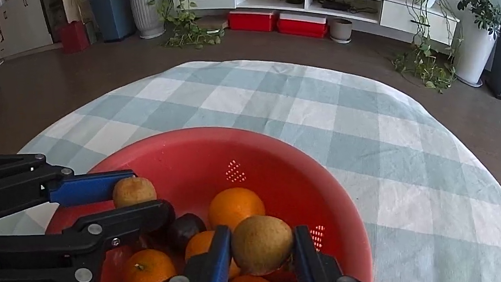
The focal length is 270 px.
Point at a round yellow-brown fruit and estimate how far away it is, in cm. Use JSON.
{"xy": [260, 241], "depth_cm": 10.8}
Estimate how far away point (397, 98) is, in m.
0.336
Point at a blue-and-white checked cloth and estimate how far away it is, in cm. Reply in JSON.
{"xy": [446, 233], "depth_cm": 18.7}
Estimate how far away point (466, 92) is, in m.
1.325
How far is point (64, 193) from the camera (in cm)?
12.4
